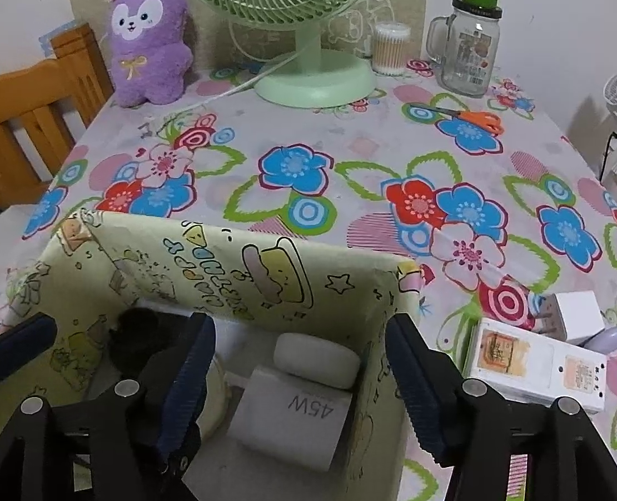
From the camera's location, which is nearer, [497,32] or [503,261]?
[503,261]

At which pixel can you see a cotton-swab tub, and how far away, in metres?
(391, 48), 0.424 metres

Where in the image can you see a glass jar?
[469,42]

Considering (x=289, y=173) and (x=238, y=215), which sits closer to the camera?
(x=238, y=215)

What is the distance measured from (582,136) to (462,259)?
29.14 inches

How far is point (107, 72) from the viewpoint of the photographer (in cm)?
47.4

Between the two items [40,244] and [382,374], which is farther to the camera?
[40,244]

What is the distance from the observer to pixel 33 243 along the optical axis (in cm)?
28.4

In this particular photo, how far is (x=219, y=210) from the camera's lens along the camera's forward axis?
0.976ft

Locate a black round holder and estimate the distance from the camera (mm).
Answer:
[135, 331], 198 mm

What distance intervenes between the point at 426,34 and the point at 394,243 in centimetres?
43.4

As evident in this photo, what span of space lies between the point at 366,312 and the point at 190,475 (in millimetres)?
142

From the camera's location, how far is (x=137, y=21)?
13.80 inches

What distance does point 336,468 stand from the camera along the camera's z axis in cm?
16.5

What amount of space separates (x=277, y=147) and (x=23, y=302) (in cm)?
28.1

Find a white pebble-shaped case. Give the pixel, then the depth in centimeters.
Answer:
[316, 360], 17.2 centimeters

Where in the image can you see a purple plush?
(149, 36)

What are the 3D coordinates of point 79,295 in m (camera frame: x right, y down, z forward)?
(-0.140, 0.030, 0.175)

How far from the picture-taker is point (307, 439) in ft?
0.505

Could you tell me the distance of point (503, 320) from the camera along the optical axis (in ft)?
0.723

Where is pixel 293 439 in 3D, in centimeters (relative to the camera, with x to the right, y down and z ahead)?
(-0.7, 9.5, 15.4)

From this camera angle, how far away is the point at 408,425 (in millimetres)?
101
